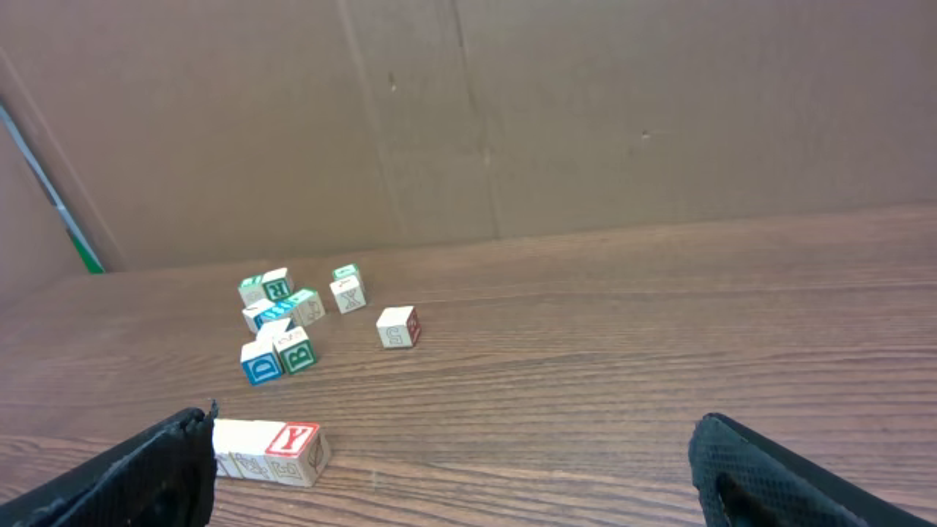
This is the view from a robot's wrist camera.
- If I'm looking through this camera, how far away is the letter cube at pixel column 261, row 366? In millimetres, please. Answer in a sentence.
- In this image, the depth of the letter cube at pixel column 261, row 366 is roughly 456 millimetres.
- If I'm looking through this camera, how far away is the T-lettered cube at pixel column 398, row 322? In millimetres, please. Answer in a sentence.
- In this image, the depth of the T-lettered cube at pixel column 398, row 322 is roughly 454 millimetres.
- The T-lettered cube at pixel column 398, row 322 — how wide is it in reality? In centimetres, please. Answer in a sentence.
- The T-lettered cube at pixel column 398, row 322 measures 4.0 centimetres across.
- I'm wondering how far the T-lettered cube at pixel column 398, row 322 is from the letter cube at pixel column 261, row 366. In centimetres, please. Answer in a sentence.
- The direct distance between the letter cube at pixel column 261, row 366 and the T-lettered cube at pixel column 398, row 322 works out to 14.0 centimetres.
